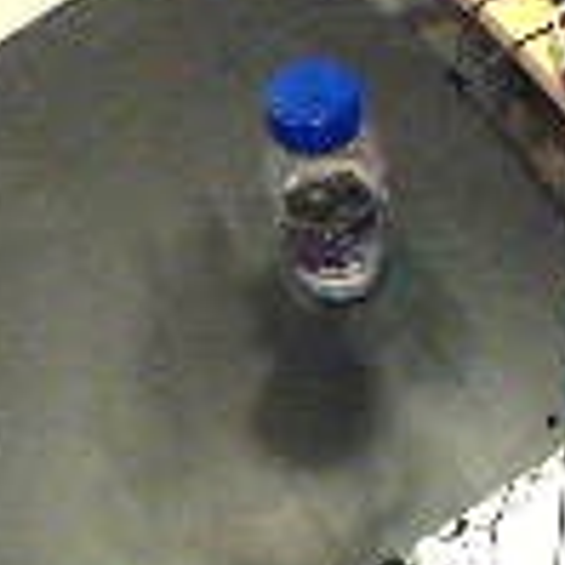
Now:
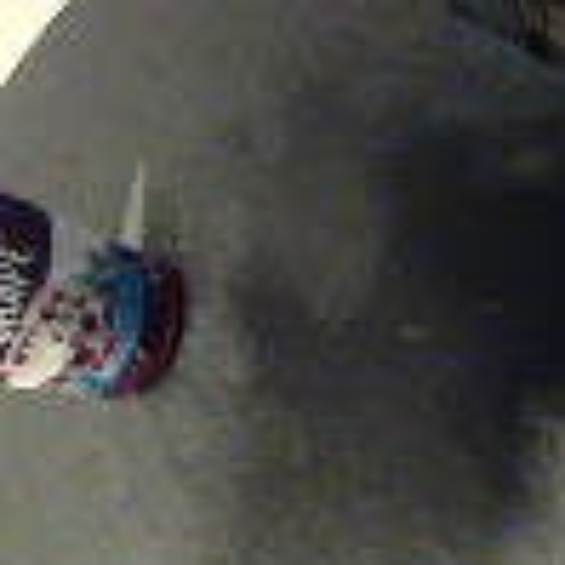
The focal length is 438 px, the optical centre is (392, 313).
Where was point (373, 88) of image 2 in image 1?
[489, 199]
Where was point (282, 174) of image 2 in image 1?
[441, 223]
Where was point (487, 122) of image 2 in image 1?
[536, 237]
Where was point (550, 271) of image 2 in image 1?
[550, 300]
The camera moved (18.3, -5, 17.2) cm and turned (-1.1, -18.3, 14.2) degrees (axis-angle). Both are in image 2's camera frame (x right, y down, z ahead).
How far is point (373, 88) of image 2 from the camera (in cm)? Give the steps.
In image 1: (489, 199)
Lens distortion: too large to triangulate
Depth by eye: about 16.9 cm
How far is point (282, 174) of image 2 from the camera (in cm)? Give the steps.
In image 1: (441, 223)
Lens distortion: too large to triangulate
Depth by eye: about 17.5 cm
